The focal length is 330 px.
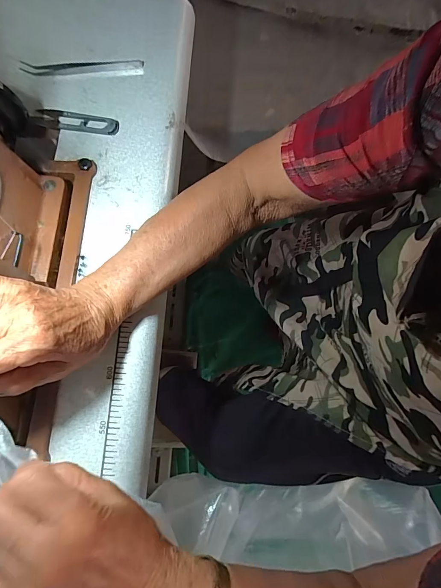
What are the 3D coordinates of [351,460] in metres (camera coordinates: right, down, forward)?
(0.192, 0.244, 0.491)

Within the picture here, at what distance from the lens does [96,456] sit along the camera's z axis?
1.033 feet

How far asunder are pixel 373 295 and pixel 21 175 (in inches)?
14.40

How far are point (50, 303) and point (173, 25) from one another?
15.31 inches

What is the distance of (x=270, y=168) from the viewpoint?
0.336 meters

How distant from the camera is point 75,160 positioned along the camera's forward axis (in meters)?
0.383

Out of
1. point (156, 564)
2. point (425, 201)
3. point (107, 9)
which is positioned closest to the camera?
point (156, 564)

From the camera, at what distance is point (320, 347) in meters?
0.525

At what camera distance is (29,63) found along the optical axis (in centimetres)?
41.1

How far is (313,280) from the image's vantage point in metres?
0.599

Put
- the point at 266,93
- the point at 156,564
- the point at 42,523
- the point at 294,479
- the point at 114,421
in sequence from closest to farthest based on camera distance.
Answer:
the point at 42,523, the point at 156,564, the point at 114,421, the point at 294,479, the point at 266,93

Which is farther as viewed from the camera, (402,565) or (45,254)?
(45,254)

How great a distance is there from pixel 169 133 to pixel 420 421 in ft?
1.349

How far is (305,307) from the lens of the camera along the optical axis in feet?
1.955

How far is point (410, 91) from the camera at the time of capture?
0.708 feet

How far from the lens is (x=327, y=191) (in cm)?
30.7

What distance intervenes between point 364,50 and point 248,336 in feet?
2.455

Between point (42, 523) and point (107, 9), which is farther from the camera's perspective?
point (107, 9)

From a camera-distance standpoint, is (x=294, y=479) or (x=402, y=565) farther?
(x=294, y=479)

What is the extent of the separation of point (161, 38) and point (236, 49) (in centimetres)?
34.2

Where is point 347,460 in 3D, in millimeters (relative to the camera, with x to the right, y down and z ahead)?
(186, 243, 490)

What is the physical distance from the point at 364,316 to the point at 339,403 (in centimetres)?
19.7

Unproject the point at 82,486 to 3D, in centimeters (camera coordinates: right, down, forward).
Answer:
(-9.4, 13.1, 22.8)
